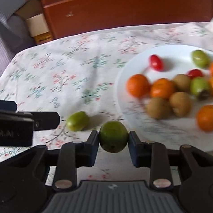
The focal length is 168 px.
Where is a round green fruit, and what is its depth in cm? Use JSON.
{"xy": [114, 139], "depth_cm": 13.0}
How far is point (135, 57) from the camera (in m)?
0.282
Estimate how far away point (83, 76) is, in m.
0.291
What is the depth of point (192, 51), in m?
0.273
